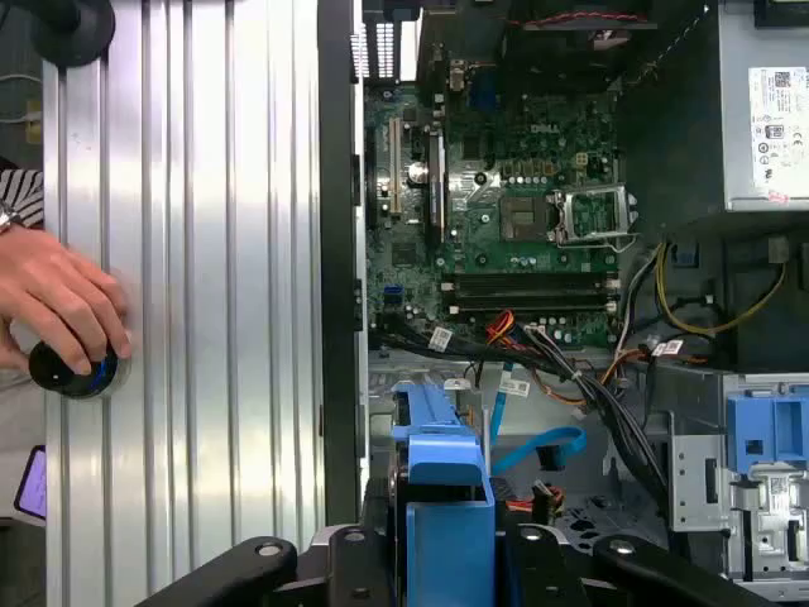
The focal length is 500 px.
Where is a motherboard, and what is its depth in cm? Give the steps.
Pixel: (498, 202)
Opposite edges: (479, 331), (503, 101)
Size in pixels = √((503 − 479)² + (331 − 101)²) = 231 px
Real size ≈ 21.4 cm
Distance from the camera = focal length × real size / size in pixels = 500 × 21.4 / 231 = 46.3 cm
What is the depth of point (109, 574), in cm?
47.1
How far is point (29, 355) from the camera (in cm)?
42.1
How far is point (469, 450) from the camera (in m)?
0.117
